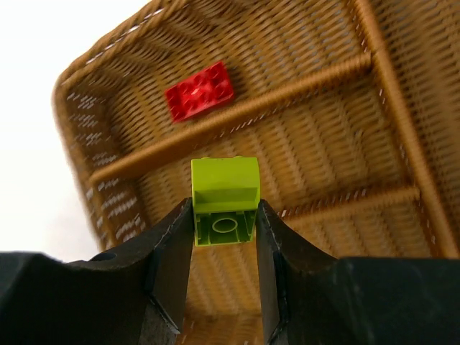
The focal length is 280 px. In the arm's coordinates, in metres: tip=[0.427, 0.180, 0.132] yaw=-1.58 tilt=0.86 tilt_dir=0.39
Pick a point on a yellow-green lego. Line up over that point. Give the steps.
Yellow-green lego: at (226, 183)
Where the gripper would land: (225, 206)
Gap right in the image ≈ 0.008 m
Gap up in the image ≈ 0.015 m
Image right, in the arm's axes = (cos(yaw), sin(yaw)) = (cos(-1.58), sin(-1.58)) = (-0.009, -1.000)
Image up, in the arm's axes = (-sin(yaw), cos(yaw)) = (1.000, -0.009)
Move = gap right × image right + gap up × image up = 0.008 × (-0.009, -1.000) + 0.015 × (1.000, -0.009) = (0.015, -0.008) m
New position = tip + move = (0.427, 0.180) + (0.015, -0.008) = (0.442, 0.172) m
Length of the move = √(0.015² + (-0.008)²) = 0.017 m
Lined up already (within 0.02 m)? 0.017 < 0.02, so yes
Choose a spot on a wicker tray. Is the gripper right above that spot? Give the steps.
Wicker tray: at (346, 108)
Where the gripper would land: (225, 206)
Gap right in the image ≈ 0.050 m
Gap up in the image ≈ 0.059 m
Image right, in the arm's axes = (cos(yaw), sin(yaw)) = (cos(-1.58), sin(-1.58)) = (-0.009, -1.000)
Image up, in the arm's axes = (-sin(yaw), cos(yaw)) = (1.000, -0.009)
Move = gap right × image right + gap up × image up = 0.050 × (-0.009, -1.000) + 0.059 × (1.000, -0.009) = (0.059, -0.051) m
New position = tip + move = (0.427, 0.180) + (0.059, -0.051) = (0.486, 0.129) m
Length of the move = √(0.059² + (-0.051)²) = 0.078 m
Lined up (within 0.02 m)? 0.078 ≥ 0.02, so no
